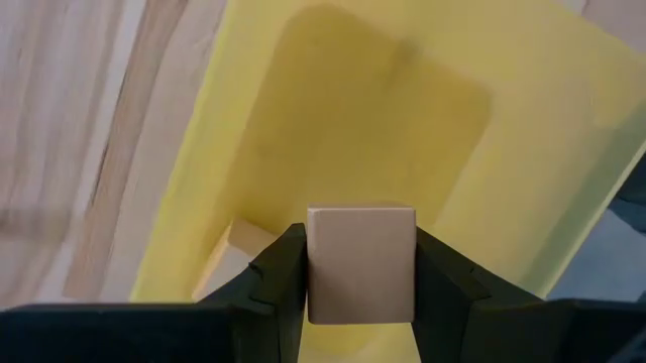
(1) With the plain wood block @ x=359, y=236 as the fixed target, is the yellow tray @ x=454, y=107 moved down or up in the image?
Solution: down
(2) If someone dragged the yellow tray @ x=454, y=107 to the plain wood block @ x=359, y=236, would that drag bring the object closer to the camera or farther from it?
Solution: closer
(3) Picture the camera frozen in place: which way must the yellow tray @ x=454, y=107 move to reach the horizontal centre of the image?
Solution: left
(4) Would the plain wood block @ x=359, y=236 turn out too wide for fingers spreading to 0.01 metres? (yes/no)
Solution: Yes
